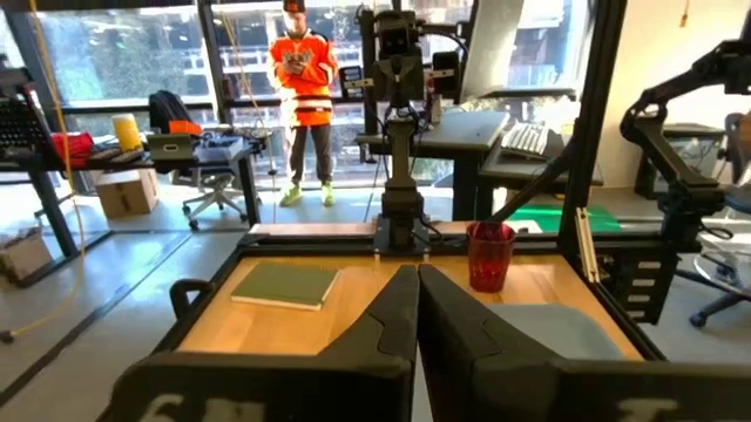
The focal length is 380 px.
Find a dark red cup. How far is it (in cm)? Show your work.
Location: (491, 236)
Edges: (491, 223), (491, 292)
Size in the image = 292 - 223 = 69 px
Physical size ≈ 13.4 cm
Depth = focal length · physical size / size in the image = 380 · 13.4 / 69 = 73.8 cm
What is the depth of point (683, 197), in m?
0.765
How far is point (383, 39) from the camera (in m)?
0.614
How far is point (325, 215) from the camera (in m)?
3.109
